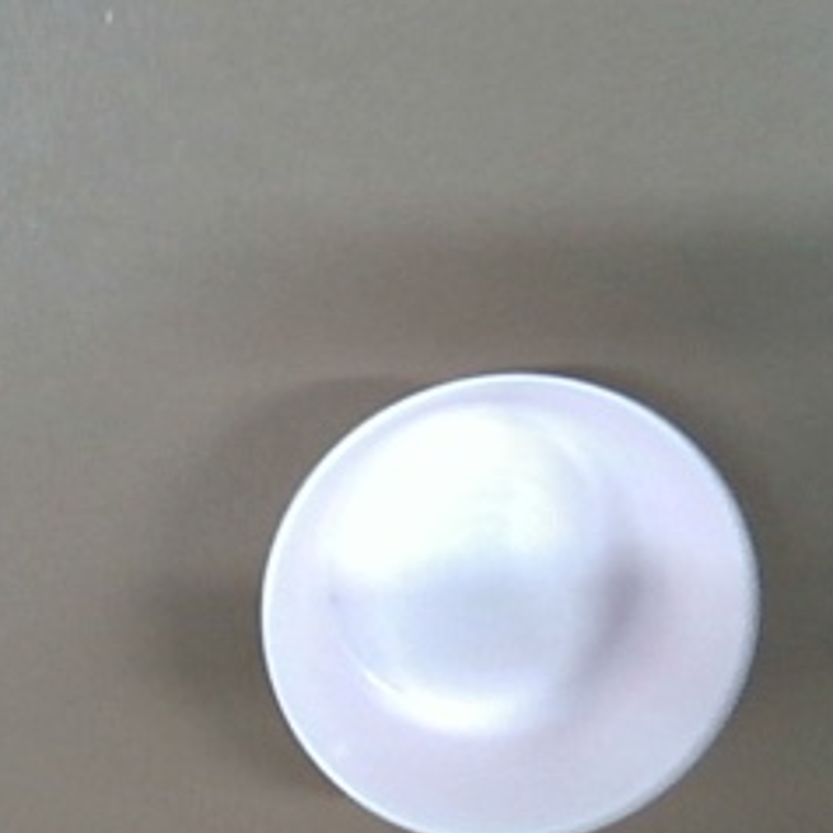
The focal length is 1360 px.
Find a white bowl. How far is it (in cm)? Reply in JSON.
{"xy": [512, 568], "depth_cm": 36.7}
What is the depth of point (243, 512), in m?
0.369
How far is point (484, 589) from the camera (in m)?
0.368
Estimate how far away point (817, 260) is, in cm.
35.3
